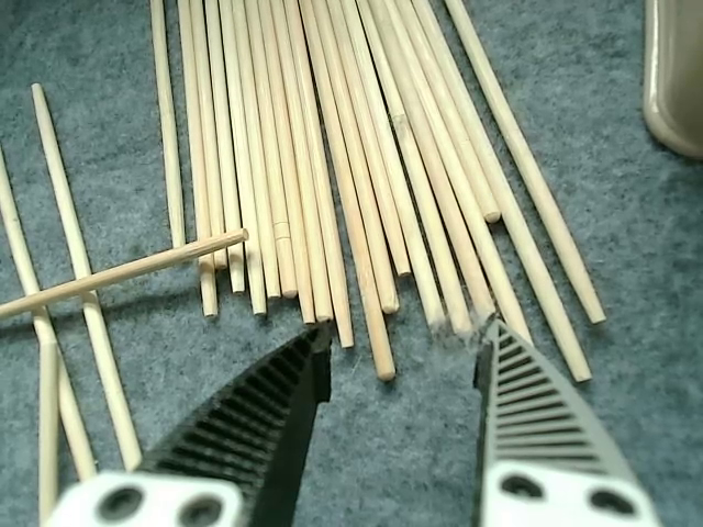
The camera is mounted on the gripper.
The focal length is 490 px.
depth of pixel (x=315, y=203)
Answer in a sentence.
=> Pixel (x=315, y=203) appears at a camera distance of 6.9 inches.
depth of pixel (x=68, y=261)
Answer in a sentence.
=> Pixel (x=68, y=261) appears at a camera distance of 8.0 inches.
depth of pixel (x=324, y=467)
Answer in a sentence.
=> Pixel (x=324, y=467) appears at a camera distance of 6.0 inches.
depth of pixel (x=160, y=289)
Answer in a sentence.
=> Pixel (x=160, y=289) appears at a camera distance of 7.4 inches.
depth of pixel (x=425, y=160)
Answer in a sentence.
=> Pixel (x=425, y=160) appears at a camera distance of 6.7 inches.
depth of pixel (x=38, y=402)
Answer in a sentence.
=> Pixel (x=38, y=402) appears at a camera distance of 7.3 inches.
